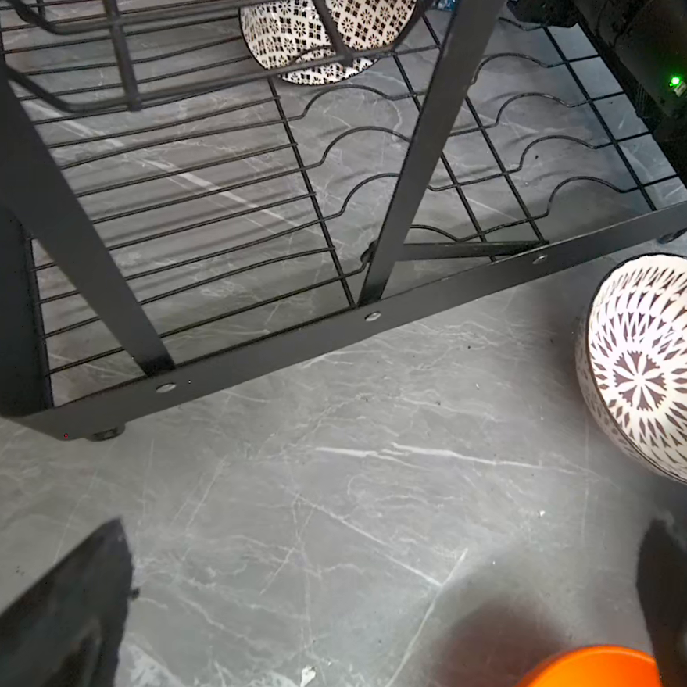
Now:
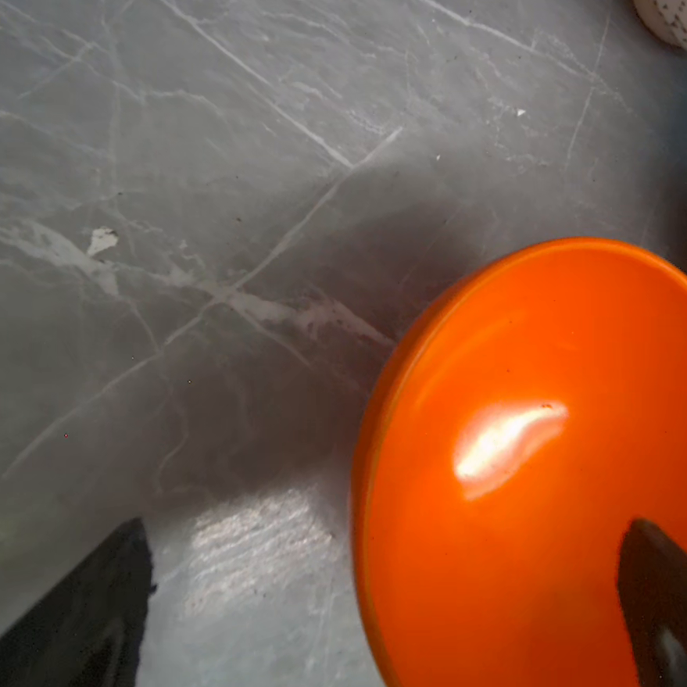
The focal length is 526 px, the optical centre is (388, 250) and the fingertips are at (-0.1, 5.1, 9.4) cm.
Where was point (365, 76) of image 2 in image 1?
[439, 520]
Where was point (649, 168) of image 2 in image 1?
[644, 526]
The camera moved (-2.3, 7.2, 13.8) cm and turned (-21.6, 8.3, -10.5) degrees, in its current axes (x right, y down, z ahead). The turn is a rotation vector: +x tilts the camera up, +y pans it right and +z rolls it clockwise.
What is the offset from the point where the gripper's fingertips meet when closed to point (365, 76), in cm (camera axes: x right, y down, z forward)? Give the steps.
Match in image 1: (439, 520)
Lens distortion: small, but non-square pixels can throw off triangulation
Estimated depth ~ 16.4 cm
Right of the camera ~ -0.7 cm
Down from the camera ~ -5.1 cm
Offset = (right, down, depth) - fingertips = (-0.7, -5.1, 16.4) - (-0.1, 5.1, 9.4) = (-0.6, -10.2, 7.0) cm
If I closed now, would that point be between the fingertips? no
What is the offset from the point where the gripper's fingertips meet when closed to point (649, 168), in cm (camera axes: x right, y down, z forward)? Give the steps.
Match in image 1: (644, 526)
Lens distortion: small, but non-square pixels can throw off triangulation
Estimated depth ~ 20.3 cm
Right of the camera ~ 10.1 cm
Down from the camera ~ -3.0 cm
Offset = (right, down, depth) - fingertips = (10.1, -3.0, 20.3) - (-0.1, 5.1, 9.4) = (10.2, -8.1, 10.9) cm
If I closed now, would that point be between the fingertips? no
